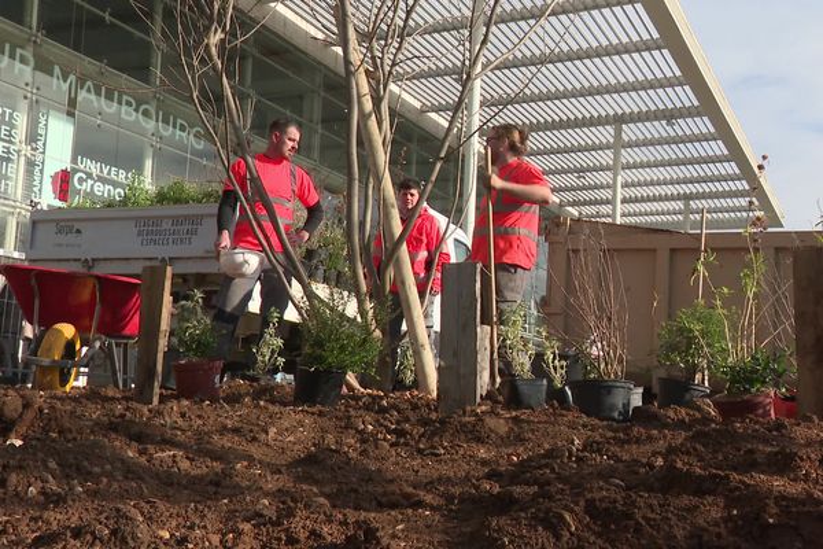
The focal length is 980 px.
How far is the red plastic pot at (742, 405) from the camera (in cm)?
518.0
